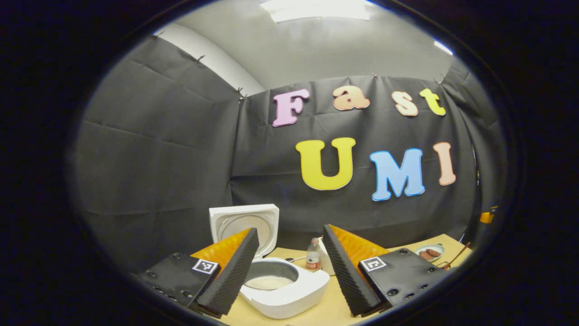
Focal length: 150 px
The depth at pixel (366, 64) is 151.2 cm.
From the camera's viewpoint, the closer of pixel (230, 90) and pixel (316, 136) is pixel (316, 136).
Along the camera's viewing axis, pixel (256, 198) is 89.8 cm out.
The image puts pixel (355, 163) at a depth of 76.9 cm.
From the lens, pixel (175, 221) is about 53.0 cm away.
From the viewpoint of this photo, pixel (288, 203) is 83.5 cm away.
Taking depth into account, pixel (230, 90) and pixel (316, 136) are 90.7 cm apart.
